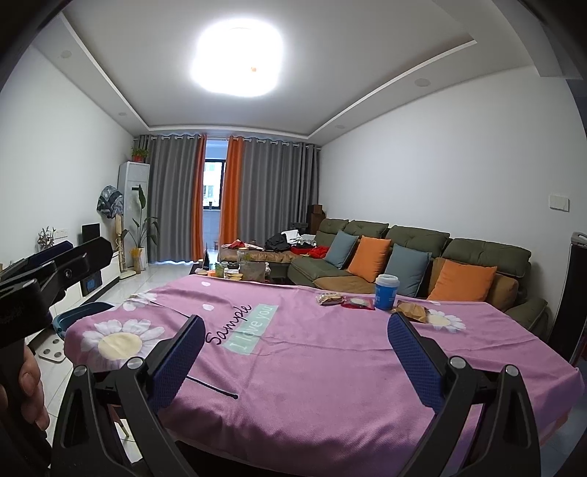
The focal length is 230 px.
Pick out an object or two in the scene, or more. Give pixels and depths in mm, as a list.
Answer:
- tan wrapper [329,298]: 481 mm
- red-edged snack wrapper [358,303]: 472 mm
- crumpled brown wrapper [413,311]: 412 mm
- counter [330,367]: 260 mm
- blue cup [386,292]: 447 mm

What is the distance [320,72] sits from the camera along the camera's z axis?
1671 millimetres

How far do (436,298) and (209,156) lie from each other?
374.9cm

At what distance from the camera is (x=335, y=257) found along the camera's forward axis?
233.2 cm

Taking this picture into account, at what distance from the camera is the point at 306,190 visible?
3796mm

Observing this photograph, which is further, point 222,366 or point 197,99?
point 197,99

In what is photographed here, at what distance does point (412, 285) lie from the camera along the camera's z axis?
1.382m

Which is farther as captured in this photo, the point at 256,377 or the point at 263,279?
the point at 263,279

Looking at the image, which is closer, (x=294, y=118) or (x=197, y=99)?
(x=197, y=99)

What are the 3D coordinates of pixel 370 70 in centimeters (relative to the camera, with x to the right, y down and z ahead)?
(72.3, -177.8, 153.1)

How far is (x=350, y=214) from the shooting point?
2875 millimetres

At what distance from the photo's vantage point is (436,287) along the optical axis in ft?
3.822

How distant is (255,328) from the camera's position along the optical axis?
1.149 ft

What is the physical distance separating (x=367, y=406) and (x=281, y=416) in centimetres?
8.9

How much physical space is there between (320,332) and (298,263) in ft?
6.655

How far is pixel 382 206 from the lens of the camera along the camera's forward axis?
90.47 inches

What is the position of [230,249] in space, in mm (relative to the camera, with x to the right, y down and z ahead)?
(-777, -72, 2621)

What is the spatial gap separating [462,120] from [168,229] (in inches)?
158.78
